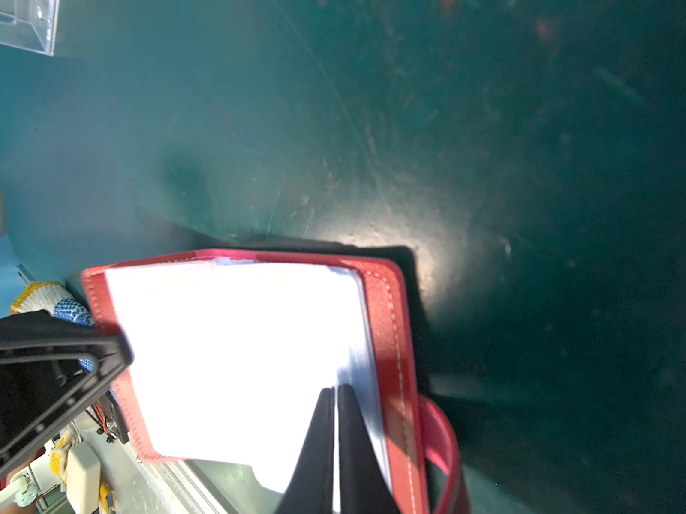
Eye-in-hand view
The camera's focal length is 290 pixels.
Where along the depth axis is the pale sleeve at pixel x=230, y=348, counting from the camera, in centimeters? 11.7 centimeters
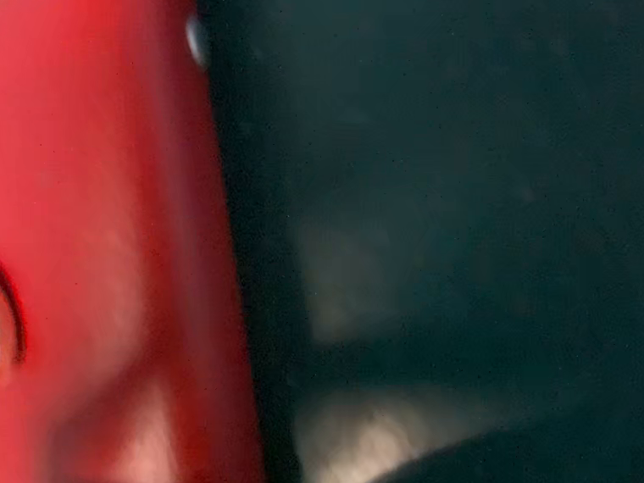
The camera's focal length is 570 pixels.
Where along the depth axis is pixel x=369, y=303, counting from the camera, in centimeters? 8.8 centimeters
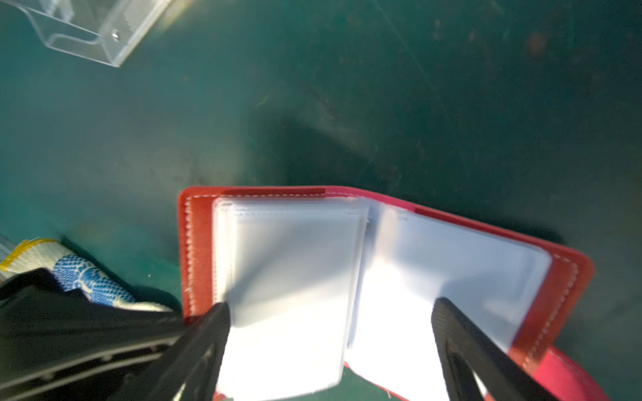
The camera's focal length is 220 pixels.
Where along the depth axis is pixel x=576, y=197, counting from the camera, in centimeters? 7.9 centimeters
